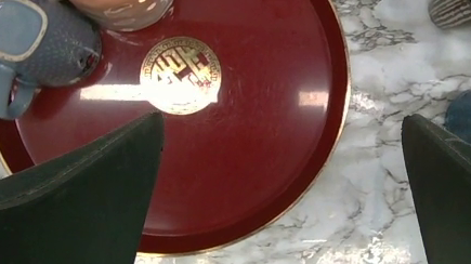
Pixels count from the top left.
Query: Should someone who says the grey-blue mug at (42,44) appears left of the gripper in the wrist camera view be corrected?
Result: no
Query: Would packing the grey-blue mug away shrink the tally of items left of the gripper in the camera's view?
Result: yes
